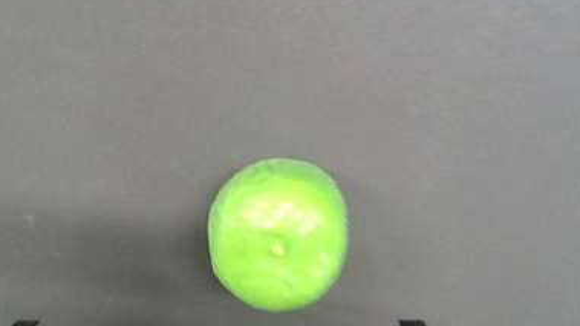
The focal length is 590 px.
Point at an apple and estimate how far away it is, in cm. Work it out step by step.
Location: (276, 234)
Opposite edges: (277, 158), (277, 311)
Apparent size = 311 - 158 = 153 px
Physical size ≈ 7.2 cm
Depth = focal length * physical size / apparent size = 590 * 7.2 / 153 = 27.8 cm
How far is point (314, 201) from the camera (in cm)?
26.9
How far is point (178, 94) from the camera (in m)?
0.330
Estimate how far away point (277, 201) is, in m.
0.267
